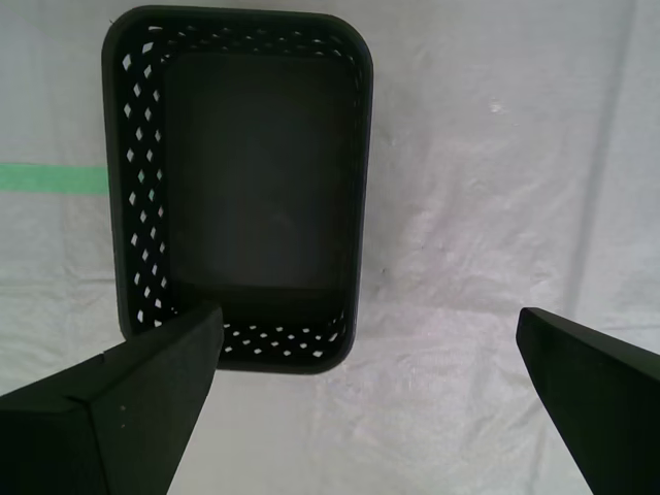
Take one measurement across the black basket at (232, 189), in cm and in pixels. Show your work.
True span ≈ 13.6 cm
Edges: (110, 183), (364, 196)
Span in pixels = √((364 - 110)² + (196 - 183)²) = 254 px
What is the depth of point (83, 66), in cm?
25.2
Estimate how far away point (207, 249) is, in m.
0.276
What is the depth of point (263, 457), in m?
0.317
